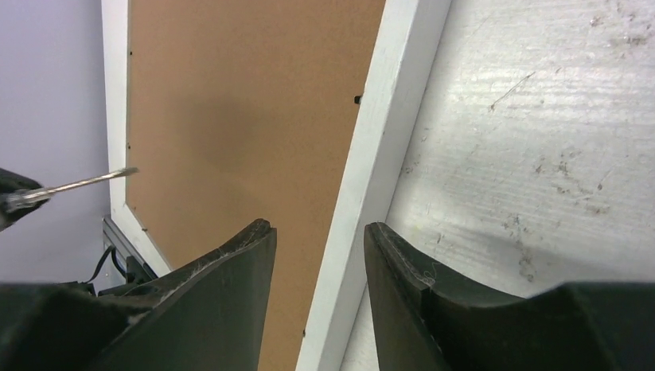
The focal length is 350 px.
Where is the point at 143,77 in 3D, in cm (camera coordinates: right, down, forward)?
(-22.8, -13.4, 42.3)

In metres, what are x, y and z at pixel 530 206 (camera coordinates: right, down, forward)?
(0.086, 0.009, 0.145)

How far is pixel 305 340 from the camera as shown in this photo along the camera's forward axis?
0.748 ft

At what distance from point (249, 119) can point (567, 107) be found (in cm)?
19.9

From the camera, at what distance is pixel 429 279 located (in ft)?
0.271

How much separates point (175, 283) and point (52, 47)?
751 millimetres

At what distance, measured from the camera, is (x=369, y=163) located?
0.573ft

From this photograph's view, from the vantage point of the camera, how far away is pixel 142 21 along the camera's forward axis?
40.8 cm

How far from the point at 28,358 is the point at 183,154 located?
1.154ft

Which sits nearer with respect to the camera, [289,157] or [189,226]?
[289,157]

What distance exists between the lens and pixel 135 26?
42.7 centimetres

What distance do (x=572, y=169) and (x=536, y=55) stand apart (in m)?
0.048

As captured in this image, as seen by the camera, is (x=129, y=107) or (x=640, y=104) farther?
(x=129, y=107)

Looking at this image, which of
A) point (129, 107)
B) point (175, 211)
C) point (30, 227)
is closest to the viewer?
point (175, 211)

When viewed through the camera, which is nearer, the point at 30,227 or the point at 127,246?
the point at 127,246

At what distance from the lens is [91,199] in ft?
2.337

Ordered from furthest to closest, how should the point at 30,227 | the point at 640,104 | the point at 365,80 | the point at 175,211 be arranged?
the point at 30,227 → the point at 175,211 → the point at 365,80 → the point at 640,104

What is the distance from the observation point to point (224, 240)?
0.309m

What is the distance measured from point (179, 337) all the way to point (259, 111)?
8.33 inches

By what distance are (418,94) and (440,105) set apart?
0.012 metres

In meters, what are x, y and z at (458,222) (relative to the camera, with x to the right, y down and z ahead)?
(0.064, 0.018, 0.169)

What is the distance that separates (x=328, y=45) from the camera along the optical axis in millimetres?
195

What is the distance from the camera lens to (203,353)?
64mm
